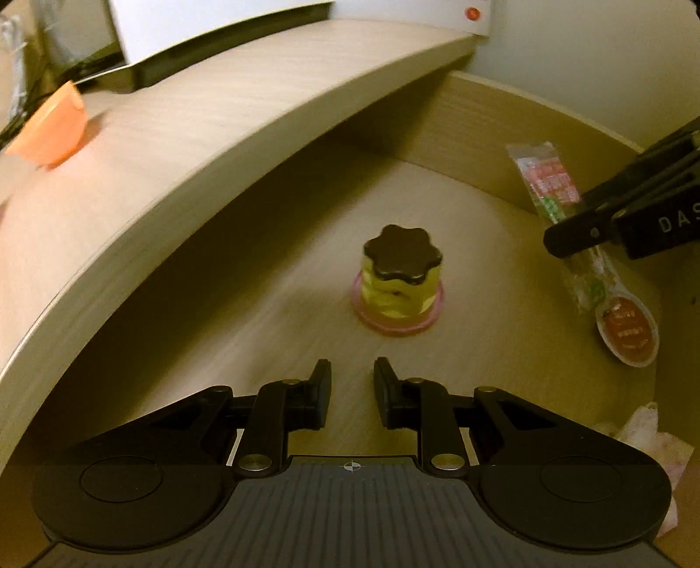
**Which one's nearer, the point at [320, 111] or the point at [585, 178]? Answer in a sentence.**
Measured from the camera, the closer of the point at [320, 111] and the point at [585, 178] is the point at [320, 111].

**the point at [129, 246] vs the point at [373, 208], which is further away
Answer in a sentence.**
Out of the point at [129, 246] and the point at [373, 208], the one further from the camera is the point at [373, 208].

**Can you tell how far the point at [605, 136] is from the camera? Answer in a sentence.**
The z-distance from the camera to the point at [605, 136] is 5.6 inches.

